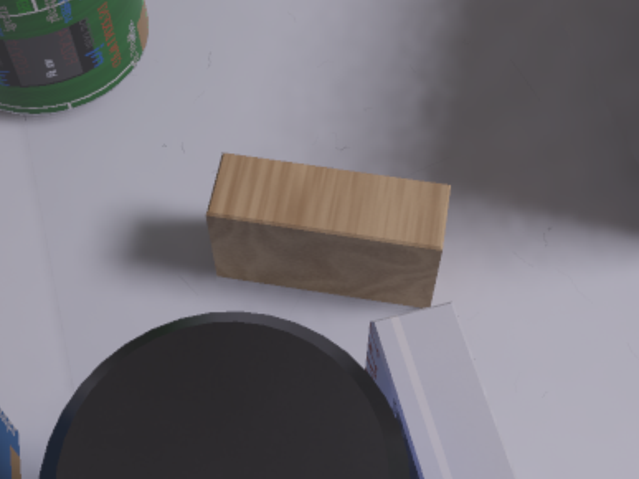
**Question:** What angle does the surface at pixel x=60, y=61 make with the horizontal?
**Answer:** approximately 90°

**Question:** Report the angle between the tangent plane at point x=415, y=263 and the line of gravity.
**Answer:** approximately 0°

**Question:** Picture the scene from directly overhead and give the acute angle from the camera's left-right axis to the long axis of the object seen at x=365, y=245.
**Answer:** approximately 10°

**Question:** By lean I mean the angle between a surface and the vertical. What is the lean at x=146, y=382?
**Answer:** approximately 90°

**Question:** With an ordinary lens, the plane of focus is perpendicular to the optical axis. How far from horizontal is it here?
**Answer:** approximately 29°

